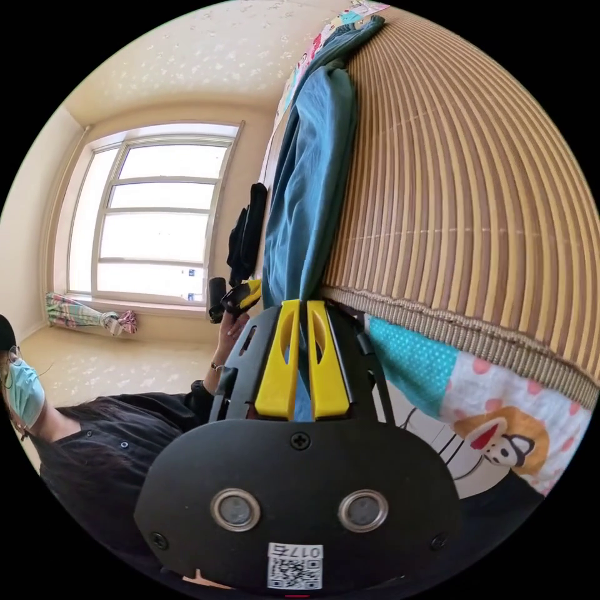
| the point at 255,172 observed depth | 44.8in |
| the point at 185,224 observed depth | 48.5in |
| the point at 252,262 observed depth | 24.8in |
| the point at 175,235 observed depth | 48.2in |
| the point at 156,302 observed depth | 49.7in |
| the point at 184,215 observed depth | 47.5in |
